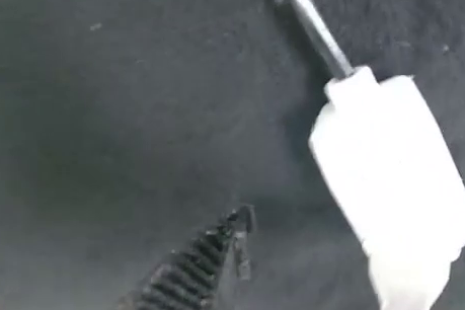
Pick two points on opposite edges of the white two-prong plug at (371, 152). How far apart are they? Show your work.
Real size: about 3.5 cm
Opposite edges: (319, 167), (441, 134)
Apparent size = sqrt((441 - 319)^2 + (167 - 134)^2) = 126 px
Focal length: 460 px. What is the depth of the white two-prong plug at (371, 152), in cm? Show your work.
Depth = focal length * real size / apparent size = 460 * 3.5 / 126 = 12.8 cm
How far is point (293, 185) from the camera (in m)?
0.15
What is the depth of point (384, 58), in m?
0.13
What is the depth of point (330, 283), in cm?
17.2
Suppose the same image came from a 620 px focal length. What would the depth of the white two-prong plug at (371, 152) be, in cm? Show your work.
Depth = focal length * real size / apparent size = 620 * 3.5 / 126 = 17.2 cm
